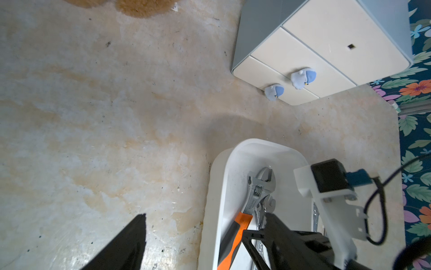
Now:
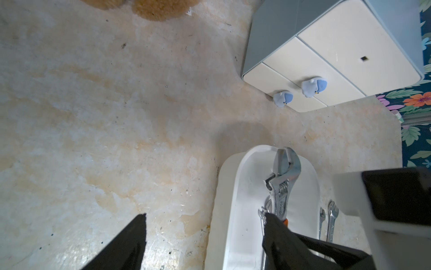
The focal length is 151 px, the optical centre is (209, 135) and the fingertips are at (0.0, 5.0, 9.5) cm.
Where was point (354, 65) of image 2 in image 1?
[342, 54]
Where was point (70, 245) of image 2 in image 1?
[59, 247]
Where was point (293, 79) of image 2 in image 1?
[283, 72]
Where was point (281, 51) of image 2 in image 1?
[268, 43]
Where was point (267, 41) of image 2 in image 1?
[254, 33]
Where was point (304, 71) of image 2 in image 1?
[293, 63]
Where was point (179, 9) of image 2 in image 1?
[163, 4]
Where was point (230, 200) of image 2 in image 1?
[219, 196]
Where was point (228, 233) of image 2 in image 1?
[218, 229]
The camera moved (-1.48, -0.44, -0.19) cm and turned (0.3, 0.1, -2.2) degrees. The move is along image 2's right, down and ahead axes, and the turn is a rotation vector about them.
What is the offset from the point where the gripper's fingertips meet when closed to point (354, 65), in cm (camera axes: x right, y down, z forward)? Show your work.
In image 1: (342, 54)
Lens distortion: small
With the camera's turn undone = (342, 54) rotated by (-0.3, -0.1, 2.2) degrees = (344, 60)
Disparity in x = 344 - 354 = -10 px
Pixels from centre = 344 - 209 = 135 px
Depth = (focal length * move right - pixels from centre * move ahead) / disparity = (151 * (-1.48) - 135 * (-0.19)) / (-10) = (-223.48 - (-25.65)) / (-10) = -197.83 / (-10) = 19.8 cm
Right of the camera: about 19.2 cm
Down from the camera: about -8.6 cm
From the fingertips = (right, down, depth) - fingertips = (19.2, -8.6, 19.8) - (0.0, 5.0, 9.5) = (19.2, -13.6, 10.3) cm
Would closing now pinch that exact spot? no
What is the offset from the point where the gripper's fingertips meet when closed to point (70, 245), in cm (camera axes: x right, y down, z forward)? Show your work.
In image 1: (59, 247)
Lens distortion: small
With the camera's turn undone = (59, 247) rotated by (-0.3, -0.1, 2.2) degrees = (54, 243)
Disparity in x = 54 - 70 = -16 px
Pixels from centre = 54 - 209 = -155 px
Depth = (focal length * move right - pixels from centre * move ahead) / disparity = (151 * (-1.48) - (-155) * (-0.19)) / (-16) = (-223.48 - 29.45) / (-16) = -252.93 / (-16) = 15.8 cm
Right of the camera: about -14.6 cm
Down from the camera: about 10.8 cm
From the fingertips = (right, down, depth) - fingertips = (-14.6, 10.8, 15.8) - (0.0, 5.0, 9.5) = (-14.6, 5.8, 6.3) cm
Would closing now pinch that exact spot? no
